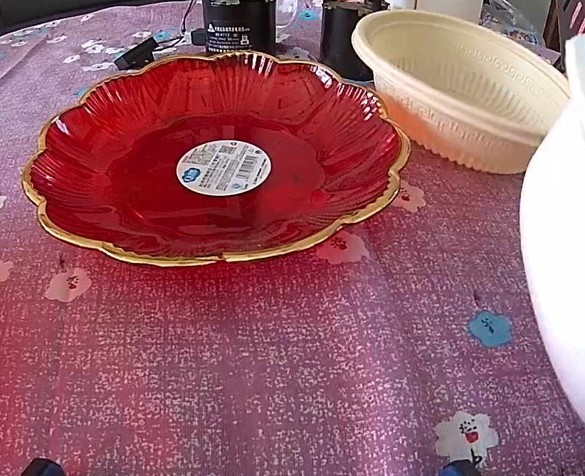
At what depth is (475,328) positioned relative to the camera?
0.14m

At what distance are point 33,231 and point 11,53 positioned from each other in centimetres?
39.5

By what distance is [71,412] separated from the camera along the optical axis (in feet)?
0.36

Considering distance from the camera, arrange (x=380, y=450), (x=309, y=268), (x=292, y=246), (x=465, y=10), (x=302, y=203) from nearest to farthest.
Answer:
1. (x=380, y=450)
2. (x=292, y=246)
3. (x=309, y=268)
4. (x=302, y=203)
5. (x=465, y=10)

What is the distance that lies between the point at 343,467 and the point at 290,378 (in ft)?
0.10

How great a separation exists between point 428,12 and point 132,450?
294 mm

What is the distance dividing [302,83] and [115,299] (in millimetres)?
146

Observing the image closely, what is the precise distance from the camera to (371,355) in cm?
13.3

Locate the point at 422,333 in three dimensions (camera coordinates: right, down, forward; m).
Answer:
(0.044, 0.031, 0.141)

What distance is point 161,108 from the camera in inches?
8.93

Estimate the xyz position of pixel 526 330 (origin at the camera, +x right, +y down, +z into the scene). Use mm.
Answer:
(89, 30, 147)

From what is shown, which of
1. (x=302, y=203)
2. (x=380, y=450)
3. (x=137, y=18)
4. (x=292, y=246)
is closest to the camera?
(x=380, y=450)

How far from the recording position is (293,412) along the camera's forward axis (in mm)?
116

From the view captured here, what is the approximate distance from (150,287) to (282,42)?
0.30 meters

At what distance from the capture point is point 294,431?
0.11 metres

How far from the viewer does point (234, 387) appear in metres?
0.12

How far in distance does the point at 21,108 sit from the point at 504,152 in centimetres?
31.6

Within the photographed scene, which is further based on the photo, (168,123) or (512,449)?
(168,123)

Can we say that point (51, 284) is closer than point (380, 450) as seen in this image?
No

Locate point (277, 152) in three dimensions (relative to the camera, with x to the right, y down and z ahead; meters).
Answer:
(-0.007, -0.042, 0.212)

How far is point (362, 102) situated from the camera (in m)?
0.20

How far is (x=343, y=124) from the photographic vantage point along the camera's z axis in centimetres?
20.7
